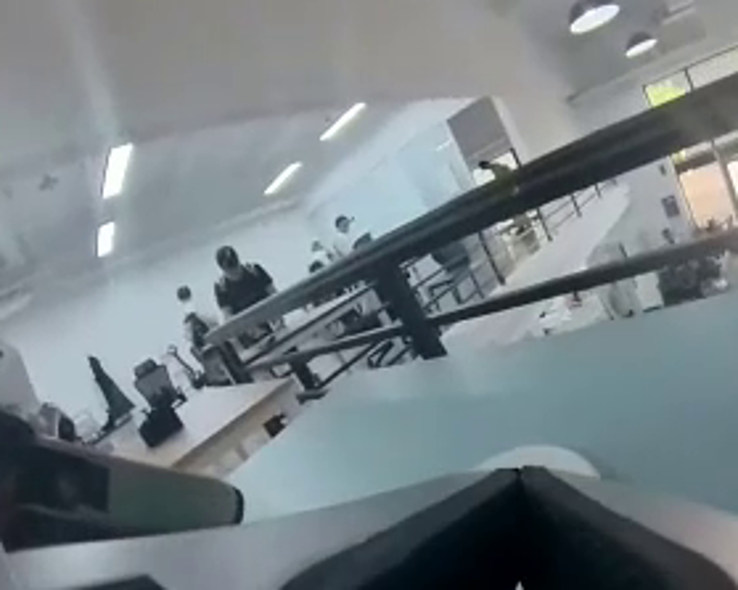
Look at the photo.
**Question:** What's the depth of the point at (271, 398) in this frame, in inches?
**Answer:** 55 inches.

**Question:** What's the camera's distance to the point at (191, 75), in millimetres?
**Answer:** 2377 millimetres.

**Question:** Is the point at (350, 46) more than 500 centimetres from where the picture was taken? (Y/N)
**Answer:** N.

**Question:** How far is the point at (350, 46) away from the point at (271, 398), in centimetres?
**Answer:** 302 centimetres.

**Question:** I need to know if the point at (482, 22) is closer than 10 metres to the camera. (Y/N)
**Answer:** Y.

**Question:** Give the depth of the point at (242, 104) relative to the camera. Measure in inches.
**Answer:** 102 inches.

